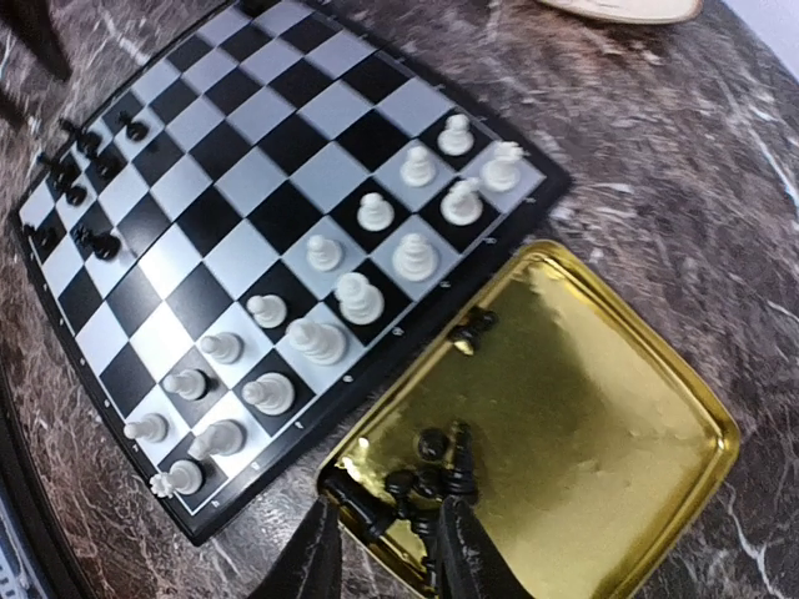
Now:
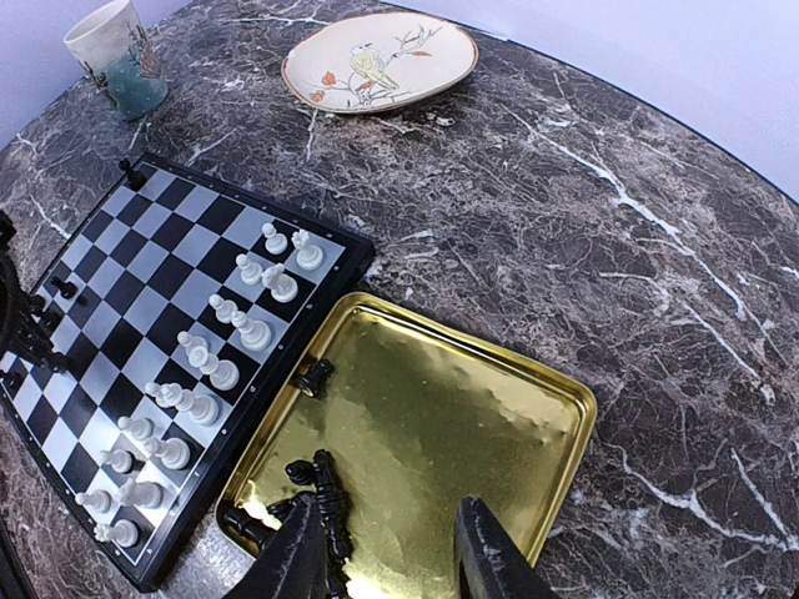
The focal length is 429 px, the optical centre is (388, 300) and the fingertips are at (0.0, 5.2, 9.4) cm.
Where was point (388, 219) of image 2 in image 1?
[584, 153]
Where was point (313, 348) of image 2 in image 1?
[481, 295]
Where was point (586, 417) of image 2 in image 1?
[721, 454]
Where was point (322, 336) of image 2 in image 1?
[495, 282]
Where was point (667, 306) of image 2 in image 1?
out of view
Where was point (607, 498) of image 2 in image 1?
[705, 533]
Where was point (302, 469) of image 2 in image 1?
[438, 444]
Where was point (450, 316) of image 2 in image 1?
[633, 299]
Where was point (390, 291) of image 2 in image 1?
[576, 245]
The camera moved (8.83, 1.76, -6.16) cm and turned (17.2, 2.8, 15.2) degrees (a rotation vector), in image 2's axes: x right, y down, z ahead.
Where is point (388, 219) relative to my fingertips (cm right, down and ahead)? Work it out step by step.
Match in image 1: (584, 153)
Lens distortion: too large to triangulate
Estimated depth ≈ 31.5 cm
Right of the camera ≈ 0.1 cm
Down from the camera ≈ -6.1 cm
From the fingertips = (right, down, depth) − fingertips = (0.1, -6.1, 31.5) − (0.0, 5.2, 9.4) = (0.1, -11.3, 22.1) cm
Is that point where the fingertips would close? no
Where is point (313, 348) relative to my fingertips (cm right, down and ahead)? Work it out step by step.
Match in image 1: (481, 295)
Lens distortion: small
Corrected for the turn = (481, 295) rotated by (-17.2, -2.8, -15.2) degrees = (475, 403)
Parallax in x = 475 − 313 = 162 px
Pixels from centre = 475 − 388 = 87 px
Depth = (focal length × move right − pixels from centre × move ahead) ÷ parallax = (429 × 8.83 − 87 × (-6.16)) ÷ 162 = (3788.07 − (-535.92)) ÷ 162 = 4323.99 ÷ 162 = 26.7 cm
Right of the camera = (x − centre x) × depth ÷ focal length = (313 − 388) × 26.7 ÷ 429 = -4.7 cm
Down from the camera = (y − centre y) × depth ÷ focal length = (348 − 300) × 26.7 ÷ 429 = 3.0 cm
From the fingertips = (right, down, depth) − fingertips = (-4.7, 3.0, 26.7) − (0.0, 5.2, 9.4) = (-4.7, -2.2, 17.3) cm
Is that point where the fingertips would close? no
